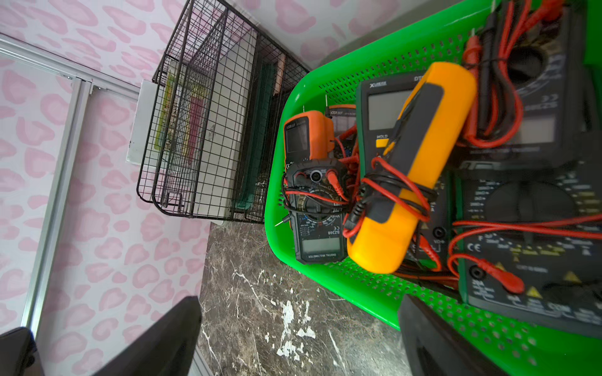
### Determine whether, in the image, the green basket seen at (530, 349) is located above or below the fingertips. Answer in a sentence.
In the image, the green basket seen at (530, 349) is below the fingertips.

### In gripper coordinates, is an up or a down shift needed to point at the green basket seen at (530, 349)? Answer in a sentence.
For pointing at the green basket seen at (530, 349), the required vertical shift in gripper coordinates is down.

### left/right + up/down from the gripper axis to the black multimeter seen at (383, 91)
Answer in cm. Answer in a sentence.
Aligning the claw with the black multimeter seen at (383, 91) in gripper coordinates takes 9cm to the right and 7cm up.

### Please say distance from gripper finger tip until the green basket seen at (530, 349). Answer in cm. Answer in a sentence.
The gap from the gripper tips to the green basket seen at (530, 349) is around 17cm.

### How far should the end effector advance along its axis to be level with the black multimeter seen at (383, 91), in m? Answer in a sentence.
Along the tool axis, the black multimeter seen at (383, 91) sits beyond the tool tip by 0.19m.

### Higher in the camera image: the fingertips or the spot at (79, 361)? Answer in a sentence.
In the camera image, the fingertips appear higher than the spot at (79, 361).

